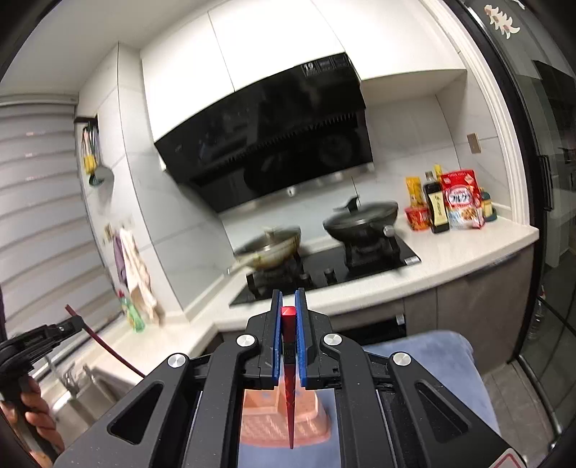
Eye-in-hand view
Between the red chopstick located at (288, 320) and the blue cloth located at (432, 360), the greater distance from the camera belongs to the blue cloth.
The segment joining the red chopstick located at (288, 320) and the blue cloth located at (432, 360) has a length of 0.46 m.
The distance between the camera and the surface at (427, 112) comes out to 0.90 m.
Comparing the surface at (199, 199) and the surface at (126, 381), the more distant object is the surface at (199, 199).
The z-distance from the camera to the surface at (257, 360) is 0.07 m.
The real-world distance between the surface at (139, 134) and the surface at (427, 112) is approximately 1.47 m.
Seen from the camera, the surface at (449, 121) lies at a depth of 0.86 m.
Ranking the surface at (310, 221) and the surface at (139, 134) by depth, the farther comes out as the surface at (310, 221).
